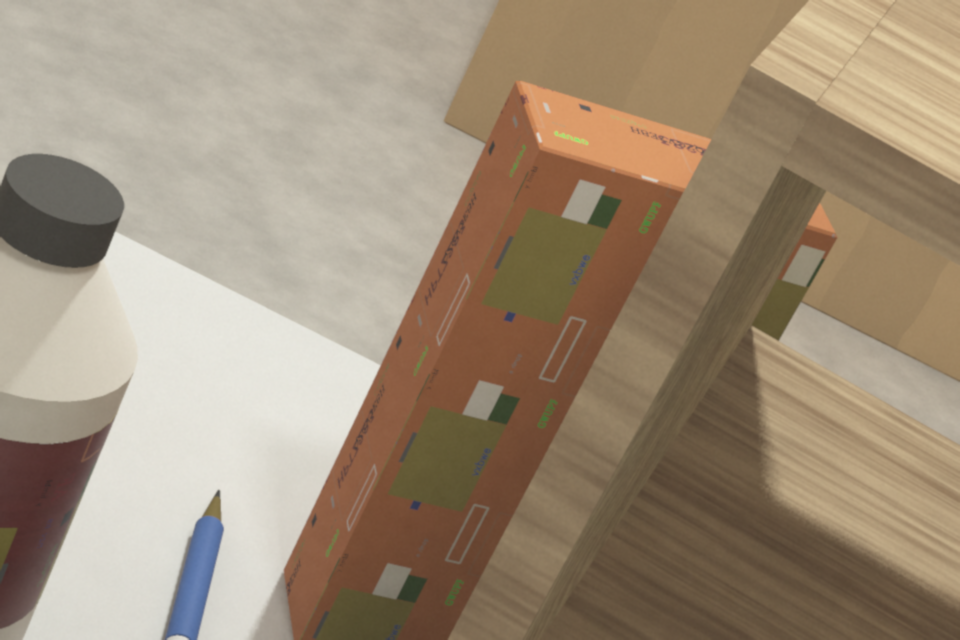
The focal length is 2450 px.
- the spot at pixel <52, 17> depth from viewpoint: 2.62 m
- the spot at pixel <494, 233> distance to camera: 0.64 m
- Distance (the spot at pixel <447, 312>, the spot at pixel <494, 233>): 0.03 m
